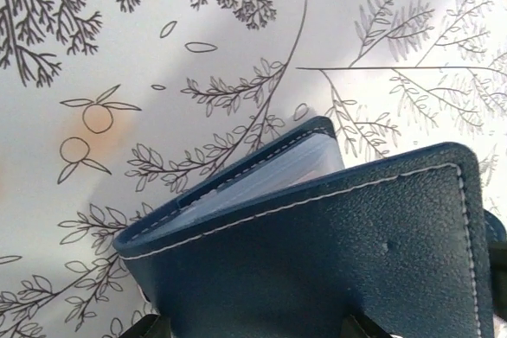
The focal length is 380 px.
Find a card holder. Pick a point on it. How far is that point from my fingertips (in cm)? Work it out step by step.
Where the fingertips would meet: at (258, 334), depth ≈ 9.5 cm
Card holder: at (360, 241), depth ≈ 8.7 cm
Forward = object depth − fingertip depth = 8.7 − 9.5 = -0.8 cm
Right of the fingertips ≈ 2.4 cm
Down from the fingertips ≈ -2.5 cm
Total distance = √(forward² + right² + down²) = √((-0.8)² + 2.4² + (-2.5)²) = 3.6 cm
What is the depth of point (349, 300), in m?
0.09
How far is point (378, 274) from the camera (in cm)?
9.0
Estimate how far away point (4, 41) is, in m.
0.07
